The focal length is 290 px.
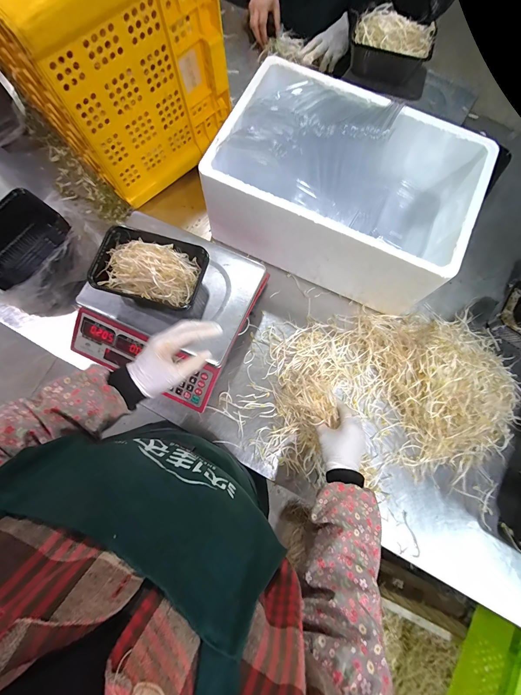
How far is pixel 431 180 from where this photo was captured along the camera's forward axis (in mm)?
637

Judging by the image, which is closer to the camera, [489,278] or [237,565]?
[237,565]

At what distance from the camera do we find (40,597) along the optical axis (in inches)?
7.08

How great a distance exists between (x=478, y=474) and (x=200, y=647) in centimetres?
62.0

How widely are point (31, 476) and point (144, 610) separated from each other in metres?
0.14

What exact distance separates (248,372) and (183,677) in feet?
1.54

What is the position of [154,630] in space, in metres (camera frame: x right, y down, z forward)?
(-0.072, 0.193, 0.198)

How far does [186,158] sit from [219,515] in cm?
74.9

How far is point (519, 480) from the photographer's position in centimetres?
59.9

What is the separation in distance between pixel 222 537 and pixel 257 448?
309 millimetres

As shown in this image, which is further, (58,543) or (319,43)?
(319,43)

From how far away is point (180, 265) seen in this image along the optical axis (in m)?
0.48

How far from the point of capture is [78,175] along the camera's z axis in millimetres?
716

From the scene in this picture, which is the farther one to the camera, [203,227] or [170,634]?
[203,227]

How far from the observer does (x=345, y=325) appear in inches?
25.53

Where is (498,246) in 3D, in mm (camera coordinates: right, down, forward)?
(584, -247, 714)

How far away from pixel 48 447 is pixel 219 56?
70.2 cm

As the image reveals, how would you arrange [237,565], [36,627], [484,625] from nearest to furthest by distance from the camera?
[36,627] < [237,565] < [484,625]

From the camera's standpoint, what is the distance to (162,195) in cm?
71.7

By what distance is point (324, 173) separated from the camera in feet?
1.90

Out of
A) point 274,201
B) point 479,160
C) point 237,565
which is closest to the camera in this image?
point 237,565

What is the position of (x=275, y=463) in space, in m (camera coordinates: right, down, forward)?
(0.029, 0.231, 0.580)

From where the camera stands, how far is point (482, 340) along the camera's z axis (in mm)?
652
